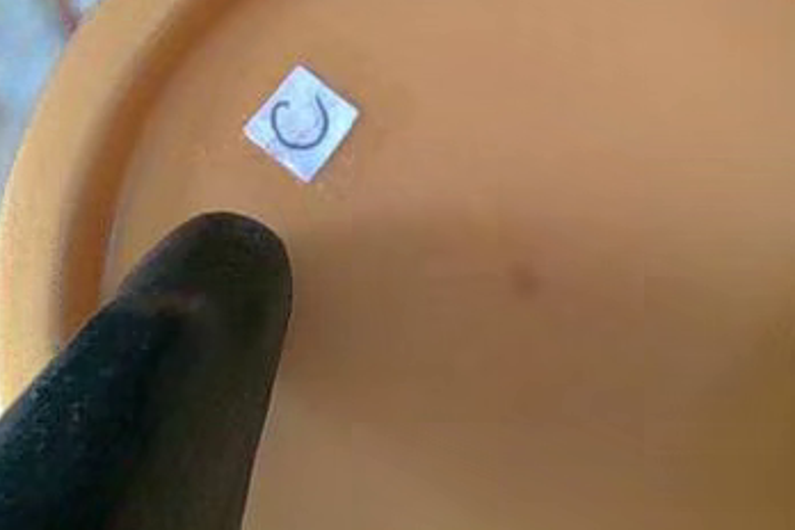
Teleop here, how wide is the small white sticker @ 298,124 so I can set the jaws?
around 1.1 cm
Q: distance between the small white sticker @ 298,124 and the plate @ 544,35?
around 3.2 cm
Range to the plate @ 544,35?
around 11.4 cm
